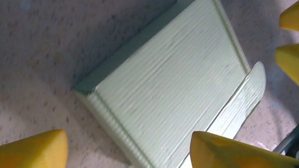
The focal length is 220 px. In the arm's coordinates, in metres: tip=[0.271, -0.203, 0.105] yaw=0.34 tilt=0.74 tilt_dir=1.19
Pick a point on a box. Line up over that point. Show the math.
Box: pixel (169, 92)
Going straight down, the gripper lands at: (69, 111)
Error right in the picture ≈ 0.068 m
Error up in the picture ≈ 0.016 m
Picture right, in the arm's axes = (cos(yaw), sin(yaw)) = (cos(0.34), sin(0.34)) = (0.943, 0.333)
Picture up, in the arm's axes = (-sin(yaw), cos(yaw)) = (-0.333, 0.943)
Move = error right · picture right + error up · picture up = 0.068 · (0.943, 0.333) + 0.016 · (-0.333, 0.943) = (0.059, 0.038) m
Target = tip + move = (0.271, -0.203) + (0.059, 0.038) = (0.330, -0.165) m
Distance to move = √(0.059² + 0.038²) = 0.070 m
Lined up to begin with (within 0.02 m)? 0.070 ≥ 0.02, so no
